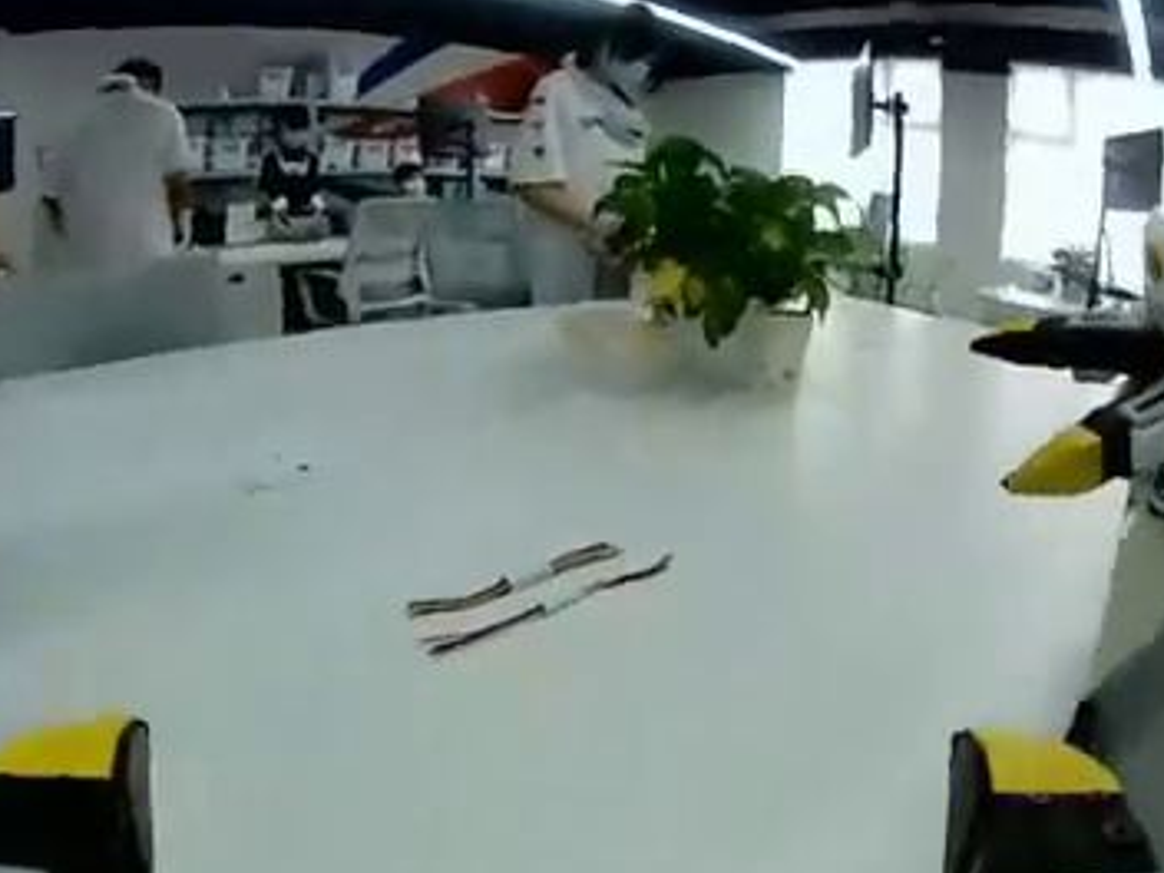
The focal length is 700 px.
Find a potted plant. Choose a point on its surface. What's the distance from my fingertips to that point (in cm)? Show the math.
Where the fingertips would meet: pixel (553, 680), depth: about 12.4 cm
Potted plant: pixel (739, 249), depth: about 83.0 cm
Ahead = object depth - fingertip depth = 83.0 - 12.4 = 70.6 cm
Right of the fingertips: about 21.5 cm
Down from the fingertips: about -24.9 cm
Total distance = sqrt(ahead^2 + right^2 + down^2) = sqrt(70.6^2 + 21.5^2 + (-24.9)^2) = 77.9 cm
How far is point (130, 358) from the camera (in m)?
0.984
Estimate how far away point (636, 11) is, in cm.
169.6
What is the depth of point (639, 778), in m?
0.275
